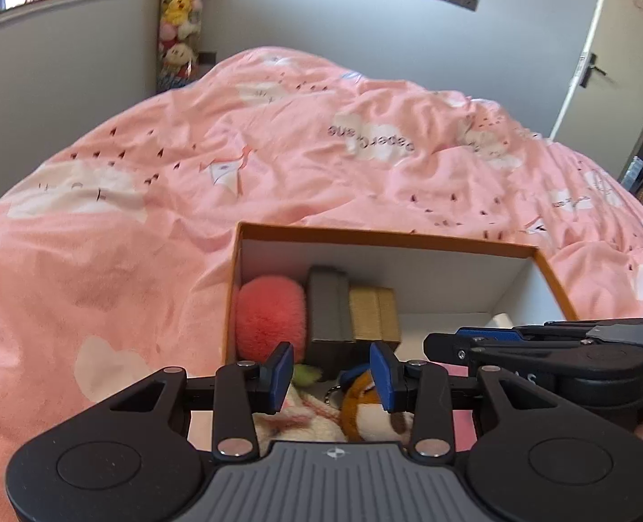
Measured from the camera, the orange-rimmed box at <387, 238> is 27.7 cm away.
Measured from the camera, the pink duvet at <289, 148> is 54.9 cm away.
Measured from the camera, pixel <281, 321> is 25.1 cm away.
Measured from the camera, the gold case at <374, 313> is 28.6 cm away.
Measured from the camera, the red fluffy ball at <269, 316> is 25.1 cm away.
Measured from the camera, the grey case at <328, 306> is 26.5 cm away.
